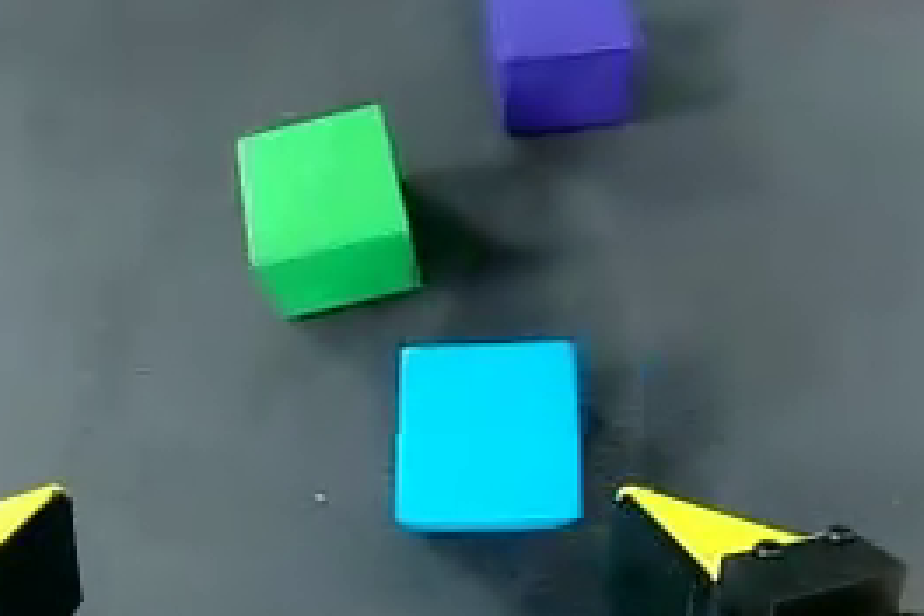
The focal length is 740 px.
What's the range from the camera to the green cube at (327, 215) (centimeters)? 13.8 cm.
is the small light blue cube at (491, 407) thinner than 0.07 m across Yes.
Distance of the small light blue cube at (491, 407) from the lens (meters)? 0.117 m.
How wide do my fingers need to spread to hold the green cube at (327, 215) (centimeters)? 3.0 cm.
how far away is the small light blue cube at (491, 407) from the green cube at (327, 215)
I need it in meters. 0.047 m.
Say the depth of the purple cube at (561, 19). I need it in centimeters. 15.1 cm.
